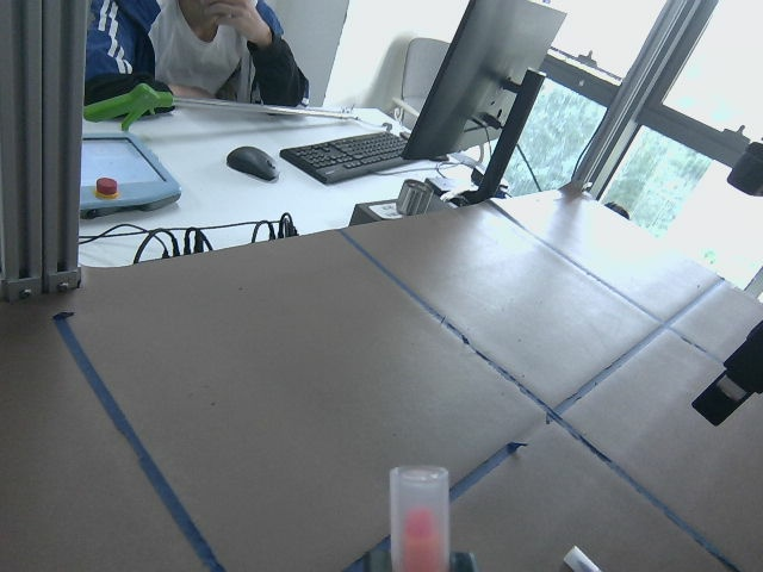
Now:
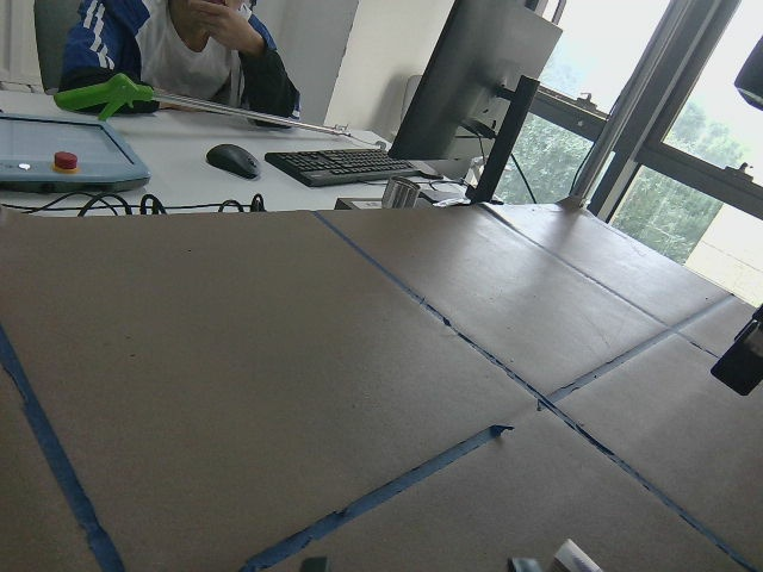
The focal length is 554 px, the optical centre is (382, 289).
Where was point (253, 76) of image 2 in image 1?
[263, 66]
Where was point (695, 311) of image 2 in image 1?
[687, 302]
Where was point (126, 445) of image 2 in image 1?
[225, 489]
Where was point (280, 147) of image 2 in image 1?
[293, 139]
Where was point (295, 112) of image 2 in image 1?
[304, 100]
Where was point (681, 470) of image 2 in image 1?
[667, 470]
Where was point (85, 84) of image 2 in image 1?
[108, 94]
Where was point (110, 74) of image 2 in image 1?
[129, 81]
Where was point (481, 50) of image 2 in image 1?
[489, 52]
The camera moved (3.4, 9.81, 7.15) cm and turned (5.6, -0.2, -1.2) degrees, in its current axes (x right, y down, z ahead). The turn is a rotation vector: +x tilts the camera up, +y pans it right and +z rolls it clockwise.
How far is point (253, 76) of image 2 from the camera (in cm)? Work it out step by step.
In image 1: (263, 66)
Lens distortion: small
Corrected for the turn = (263, 66) rotated by (-5.6, 0.2, 1.2) degrees = (273, 125)
Parallax in y = 125 − 76 = 49 px
Pixels from centre = 125 − 289 = -164 px
Depth = (focal length × move down − pixels from centre × move ahead) / parallax = (554 × 9.81 − (-164) × 7.15) / 49 = (5434.74 − (-1172.6)) / 49 = 6607.34 / 49 = 134.8 cm
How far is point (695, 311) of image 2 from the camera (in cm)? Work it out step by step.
In image 1: (687, 302)
Lens distortion: small
Corrected for the turn = (687, 302) rotated by (-5.6, 0.2, 1.2) degrees = (691, 363)
Parallax in y = 363 − 311 = 52 px
Pixels from centre = 363 − 289 = 74 px
Depth = (focal length × move down − pixels from centre × move ahead) / parallax = (554 × 9.81 − 74 × 7.15) / 52 = (5434.74 − 529.1) / 52 = 4905.64 / 52 = 94.3 cm
